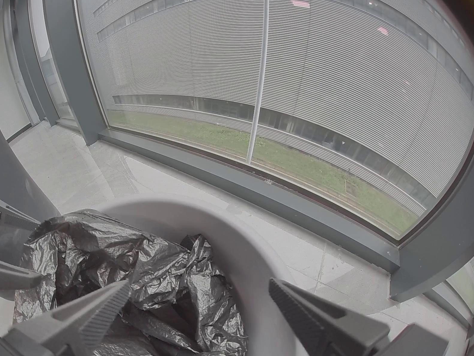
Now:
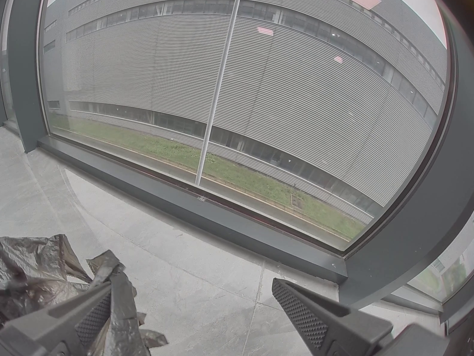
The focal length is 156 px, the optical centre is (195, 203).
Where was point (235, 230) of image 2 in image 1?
[301, 212]
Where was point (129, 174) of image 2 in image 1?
[197, 159]
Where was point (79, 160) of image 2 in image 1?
[145, 149]
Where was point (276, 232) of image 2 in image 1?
[339, 216]
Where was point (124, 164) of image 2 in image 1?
[190, 150]
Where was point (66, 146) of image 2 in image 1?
[129, 137]
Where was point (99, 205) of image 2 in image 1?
[170, 189]
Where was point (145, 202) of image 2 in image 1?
[213, 185]
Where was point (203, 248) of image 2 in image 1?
[271, 228]
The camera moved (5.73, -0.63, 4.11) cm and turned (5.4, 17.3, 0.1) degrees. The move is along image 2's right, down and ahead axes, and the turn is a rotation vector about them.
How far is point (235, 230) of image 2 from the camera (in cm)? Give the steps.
In image 1: (301, 212)
Lens distortion: too large to triangulate
Depth ≈ 37.1 cm
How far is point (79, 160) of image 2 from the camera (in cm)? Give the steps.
In image 1: (145, 149)
Lens distortion: too large to triangulate
Depth ≈ 48.3 cm
